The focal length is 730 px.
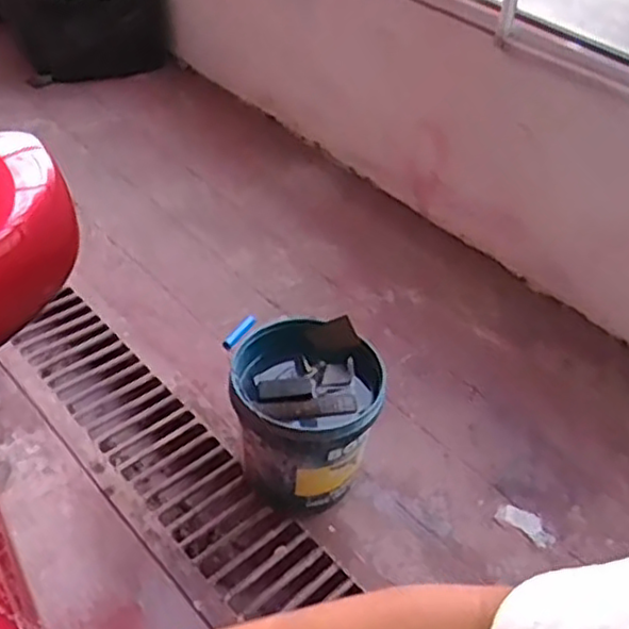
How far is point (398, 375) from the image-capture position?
192.3 centimetres

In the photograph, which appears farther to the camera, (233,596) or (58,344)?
(58,344)

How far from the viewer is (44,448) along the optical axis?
1720 mm

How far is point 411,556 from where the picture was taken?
154.0 cm

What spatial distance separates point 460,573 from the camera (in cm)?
147.9

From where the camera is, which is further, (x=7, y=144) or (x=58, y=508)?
(x=58, y=508)

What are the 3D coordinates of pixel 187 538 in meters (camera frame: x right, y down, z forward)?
(-0.288, 0.509, 1.674)

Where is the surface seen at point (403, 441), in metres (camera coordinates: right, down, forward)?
(0.217, 0.307, 1.779)

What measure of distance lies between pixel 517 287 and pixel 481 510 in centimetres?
87.8

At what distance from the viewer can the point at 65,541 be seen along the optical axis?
1.552 meters

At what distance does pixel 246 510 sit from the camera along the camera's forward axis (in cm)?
171.2

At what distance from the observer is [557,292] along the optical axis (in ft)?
7.339

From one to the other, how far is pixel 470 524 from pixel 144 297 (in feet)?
3.700

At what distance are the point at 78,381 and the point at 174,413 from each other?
34.3 cm

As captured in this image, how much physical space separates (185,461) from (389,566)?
1.874 feet

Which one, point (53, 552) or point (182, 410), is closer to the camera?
point (53, 552)

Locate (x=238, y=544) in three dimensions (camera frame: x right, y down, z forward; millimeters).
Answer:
(-171, 522, 1667)

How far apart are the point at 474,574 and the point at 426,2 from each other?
1.613m

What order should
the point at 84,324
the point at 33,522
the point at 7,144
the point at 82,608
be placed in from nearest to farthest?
1. the point at 7,144
2. the point at 82,608
3. the point at 33,522
4. the point at 84,324

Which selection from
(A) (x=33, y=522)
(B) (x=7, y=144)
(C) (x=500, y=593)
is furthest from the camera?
(A) (x=33, y=522)

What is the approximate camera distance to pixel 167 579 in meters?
1.466

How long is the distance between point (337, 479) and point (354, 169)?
1.607 m

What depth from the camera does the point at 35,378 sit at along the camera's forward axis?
1.848 metres
